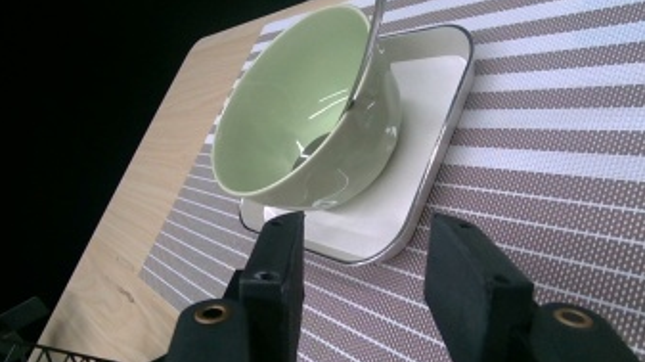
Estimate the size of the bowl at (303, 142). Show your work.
Physical size ≈ 10.8 cm
Edge pixels: (238, 196), (381, 52)
Size in the image = √((381 - 238)² + (196 - 52)²) = 203 px
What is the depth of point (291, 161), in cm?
28.5
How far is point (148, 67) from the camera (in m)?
1.170
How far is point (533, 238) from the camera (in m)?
0.181
